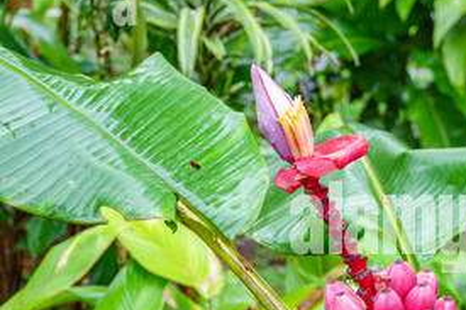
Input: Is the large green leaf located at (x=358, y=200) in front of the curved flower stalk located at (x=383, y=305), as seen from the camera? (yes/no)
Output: no
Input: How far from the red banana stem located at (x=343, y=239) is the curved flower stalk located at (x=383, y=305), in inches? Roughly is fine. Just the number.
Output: 3
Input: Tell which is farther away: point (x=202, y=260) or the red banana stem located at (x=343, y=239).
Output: point (x=202, y=260)
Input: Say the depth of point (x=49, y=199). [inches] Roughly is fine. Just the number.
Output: 35
